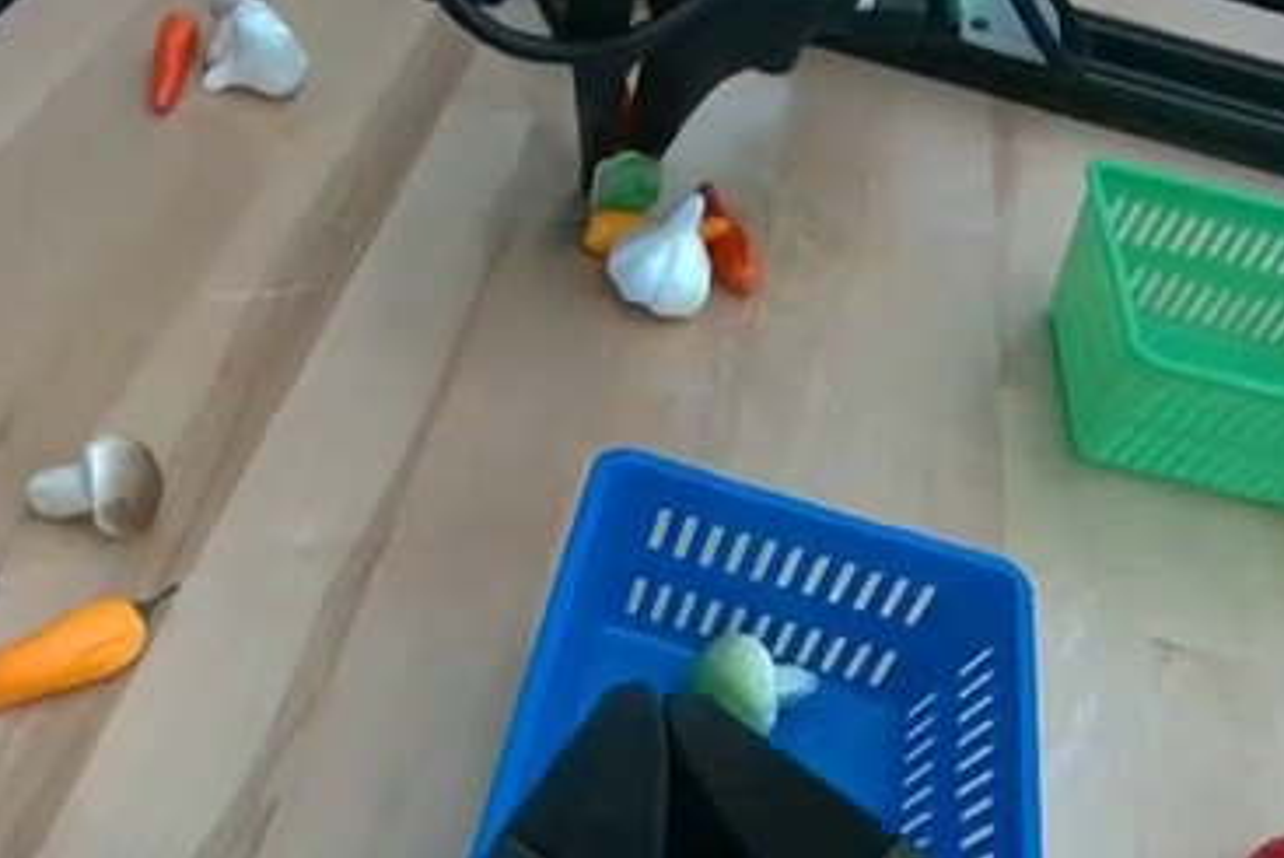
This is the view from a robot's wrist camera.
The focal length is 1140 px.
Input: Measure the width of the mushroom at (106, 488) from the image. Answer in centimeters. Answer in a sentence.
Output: My estimate is 3.2 centimeters.
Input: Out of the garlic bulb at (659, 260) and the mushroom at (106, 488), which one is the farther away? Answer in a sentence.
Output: The garlic bulb is farther.
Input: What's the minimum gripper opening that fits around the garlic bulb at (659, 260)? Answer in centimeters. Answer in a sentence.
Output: I'd say 3.2 centimeters.
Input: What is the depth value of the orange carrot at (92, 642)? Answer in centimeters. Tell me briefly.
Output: Estimated at 28.3 centimeters.
